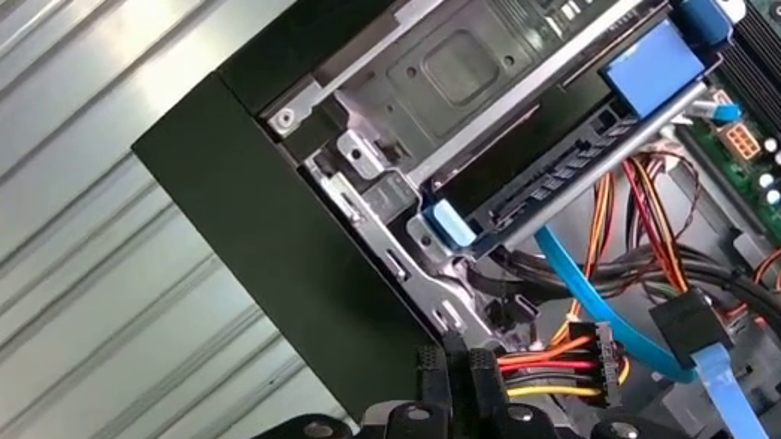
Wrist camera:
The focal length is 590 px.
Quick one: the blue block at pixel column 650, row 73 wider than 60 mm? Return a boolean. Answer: False
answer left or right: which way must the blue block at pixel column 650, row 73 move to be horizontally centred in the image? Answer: Left.
